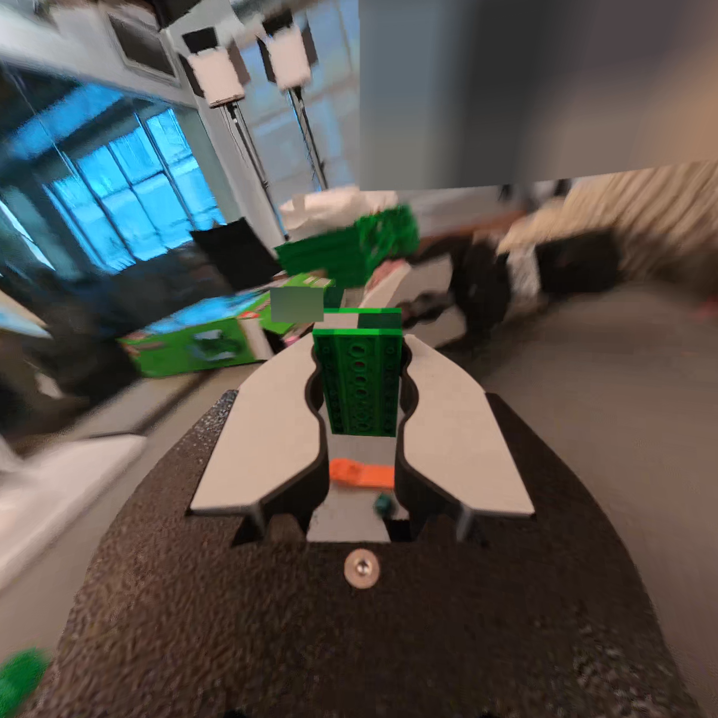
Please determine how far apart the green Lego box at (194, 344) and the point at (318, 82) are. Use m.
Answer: 4.314 m or so.
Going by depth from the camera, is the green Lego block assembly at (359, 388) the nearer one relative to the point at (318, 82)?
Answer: yes
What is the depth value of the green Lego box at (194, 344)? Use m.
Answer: 0.475 m from the camera.
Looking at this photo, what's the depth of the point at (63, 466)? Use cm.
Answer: 34.9 cm, roughly.
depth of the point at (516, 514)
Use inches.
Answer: It's about 2.4 in away.
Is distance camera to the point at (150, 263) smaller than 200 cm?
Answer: no
